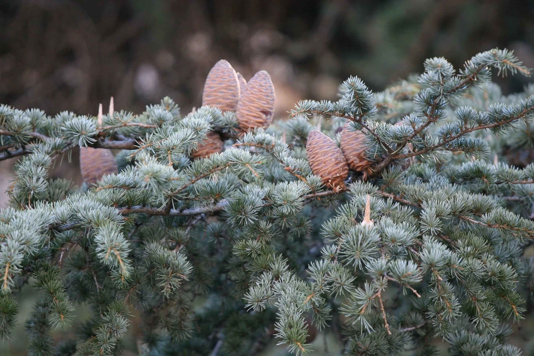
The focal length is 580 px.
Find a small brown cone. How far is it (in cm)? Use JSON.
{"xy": [256, 102], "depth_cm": 70.6}
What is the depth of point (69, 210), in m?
0.551
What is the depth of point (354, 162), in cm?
63.3
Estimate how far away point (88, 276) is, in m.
0.630
